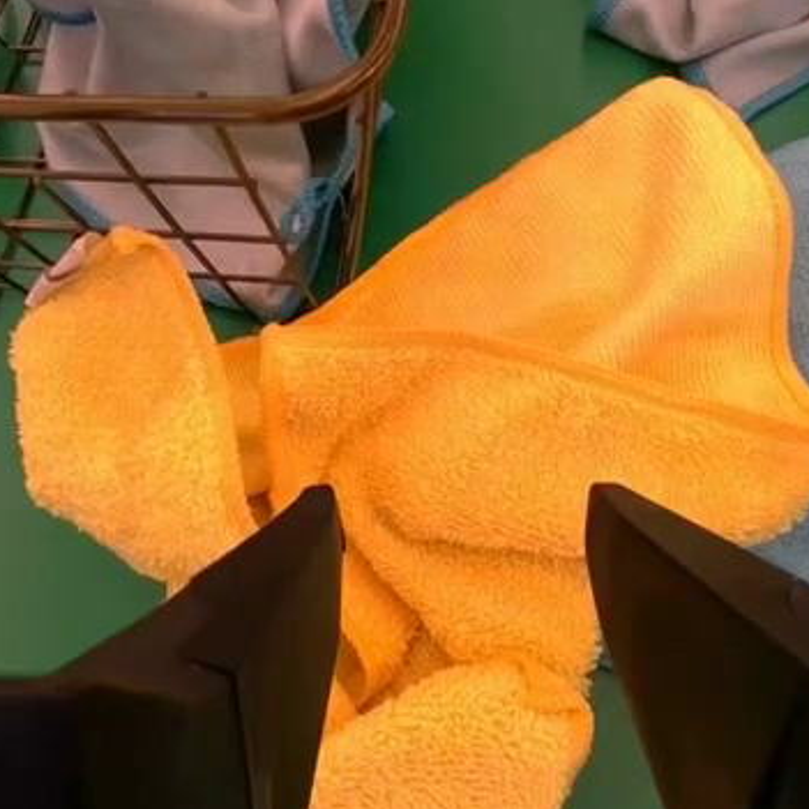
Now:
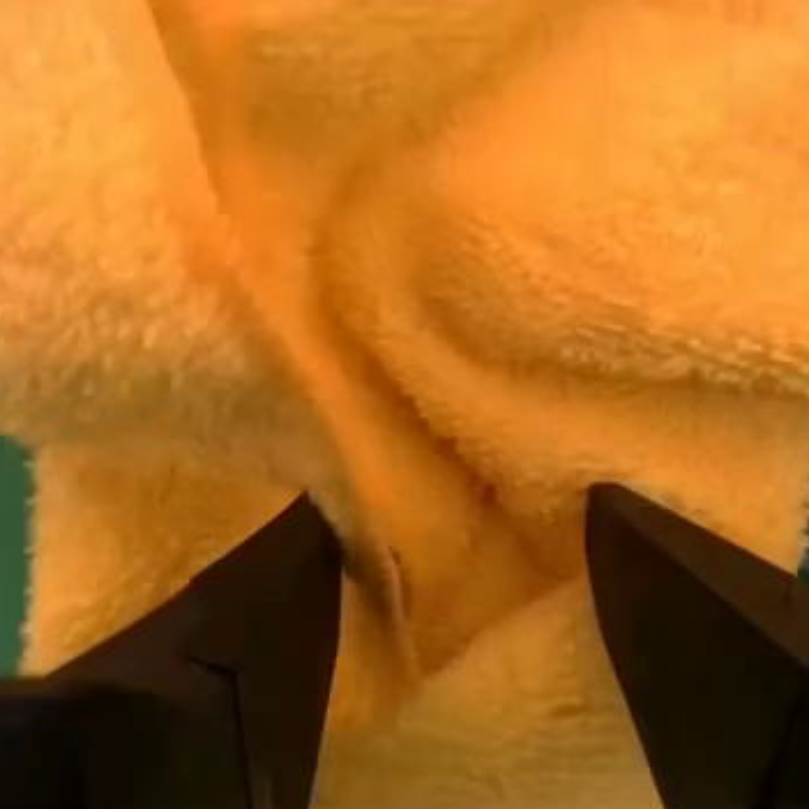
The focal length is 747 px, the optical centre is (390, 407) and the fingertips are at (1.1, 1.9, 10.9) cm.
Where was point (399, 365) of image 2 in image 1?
[363, 541]
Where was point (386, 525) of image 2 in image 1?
[354, 632]
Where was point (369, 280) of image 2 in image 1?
[347, 496]
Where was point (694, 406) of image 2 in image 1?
[518, 565]
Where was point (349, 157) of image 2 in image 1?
[335, 437]
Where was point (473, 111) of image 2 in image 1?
[395, 415]
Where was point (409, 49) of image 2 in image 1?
[356, 395]
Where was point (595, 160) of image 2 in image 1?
[450, 440]
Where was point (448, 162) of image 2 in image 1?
[384, 438]
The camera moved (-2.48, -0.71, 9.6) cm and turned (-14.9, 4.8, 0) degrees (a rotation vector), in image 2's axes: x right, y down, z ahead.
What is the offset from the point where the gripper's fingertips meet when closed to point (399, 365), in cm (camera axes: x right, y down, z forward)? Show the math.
Match in image 1: (363, 541)
Lens distortion: small
With the camera's turn undone = (363, 541) rotated by (14.9, -4.8, 0) degrees = (300, 345)
Parallax in x = 300 - 399 = -99 px
Pixels from centre = 300 - 390 = -90 px
Depth = (focal length * move right - pixels from centre * move ahead) / parallax = (747 * (-2.48) - (-90) * 9.6) / (-99) = (-1852.56 - (-864)) / (-99) = -988.56 / (-99) = 10.0 cm
Right of the camera = (x - centre x) * depth / focal length = (399 - 390) * 10.0 / 747 = 0.1 cm
Down from the camera = (y - centre y) * depth / focal length = (365 - 407) * 10.0 / 747 = -0.6 cm
From the fingertips = (right, down, depth) - fingertips = (0.1, -0.6, 10.0) - (1.1, 1.9, 10.9) = (-1.0, -2.5, -0.9) cm
Would closing now pinch that exact spot? no
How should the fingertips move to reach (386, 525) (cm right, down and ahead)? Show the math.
Match in image 1: (354, 632)
Lens distortion: small
With the camera's turn undone = (354, 632) rotated by (14.9, -4.8, 0) degrees = (293, 432)
Parallax in x = 293 - 386 = -93 px
Pixels from centre = 293 - 390 = -97 px
Depth = (focal length * move right - pixels from centre * move ahead) / parallax = (747 * (-2.48) - (-97) * 9.6) / (-93) = (-1852.56 - (-931.2)) / (-93) = -921.36 / (-93) = 9.9 cm
Right of the camera = (x - centre x) * depth / focal length = (386 - 390) * 9.9 / 747 = -0.1 cm
Down from the camera = (y - centre y) * depth / focal length = (525 - 407) * 9.9 / 747 = 1.6 cm
From the fingertips = (right, down, depth) - fingertips = (-0.1, 1.6, 9.9) - (1.1, 1.9, 10.9) = (-1.2, -0.3, -1.0) cm
Would closing now pinch that exact spot? yes
